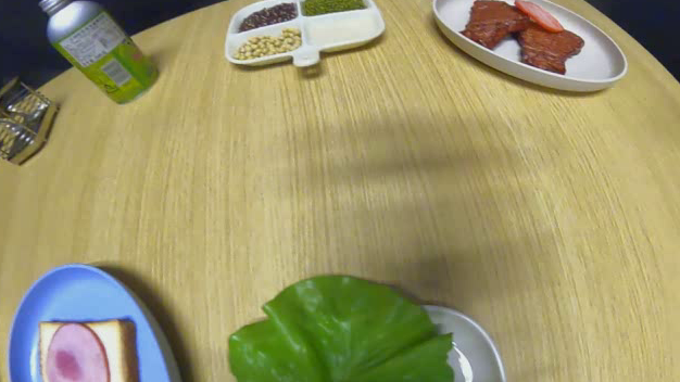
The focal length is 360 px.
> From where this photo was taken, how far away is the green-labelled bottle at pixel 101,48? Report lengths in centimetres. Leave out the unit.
26.9
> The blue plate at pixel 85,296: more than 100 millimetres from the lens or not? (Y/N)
Y
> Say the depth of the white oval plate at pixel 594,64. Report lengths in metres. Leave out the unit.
0.262
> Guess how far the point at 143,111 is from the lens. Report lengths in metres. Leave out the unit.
0.334
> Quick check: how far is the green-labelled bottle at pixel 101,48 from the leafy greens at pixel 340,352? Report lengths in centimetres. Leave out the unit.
37.2
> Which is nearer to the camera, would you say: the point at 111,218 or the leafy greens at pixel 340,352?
leafy greens at pixel 340,352
